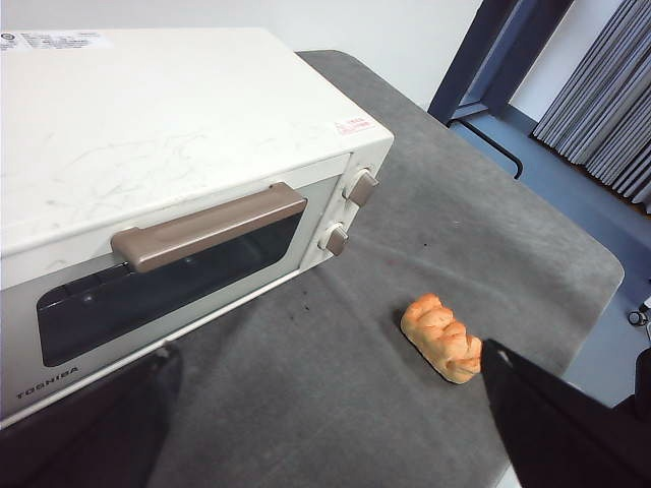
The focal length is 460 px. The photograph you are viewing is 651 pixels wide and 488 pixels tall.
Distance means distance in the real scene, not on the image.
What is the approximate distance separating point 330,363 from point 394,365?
7.7 centimetres

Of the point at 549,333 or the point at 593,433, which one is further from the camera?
the point at 549,333

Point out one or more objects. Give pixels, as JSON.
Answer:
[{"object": "blue-grey floor", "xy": [571, 192]}]

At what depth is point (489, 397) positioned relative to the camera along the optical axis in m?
0.114

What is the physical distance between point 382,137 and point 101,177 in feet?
0.819

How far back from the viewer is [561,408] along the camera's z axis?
0.084 metres

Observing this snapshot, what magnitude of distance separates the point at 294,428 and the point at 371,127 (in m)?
0.288

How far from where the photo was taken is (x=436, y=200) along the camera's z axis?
0.799 meters

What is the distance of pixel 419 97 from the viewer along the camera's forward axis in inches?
67.16

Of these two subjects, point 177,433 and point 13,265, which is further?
point 177,433

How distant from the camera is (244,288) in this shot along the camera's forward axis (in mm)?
459

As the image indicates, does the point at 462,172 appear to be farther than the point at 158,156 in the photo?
Yes

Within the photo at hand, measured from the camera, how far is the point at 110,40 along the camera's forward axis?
0.386 metres

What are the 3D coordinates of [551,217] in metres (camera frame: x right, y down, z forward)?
(0.429, -0.054, 0.910)

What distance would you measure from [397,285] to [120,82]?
399 mm

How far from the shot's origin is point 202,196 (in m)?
0.296

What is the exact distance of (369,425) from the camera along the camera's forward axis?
0.452 metres

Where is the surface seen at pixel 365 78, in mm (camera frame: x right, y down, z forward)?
(75, -382, 1066)
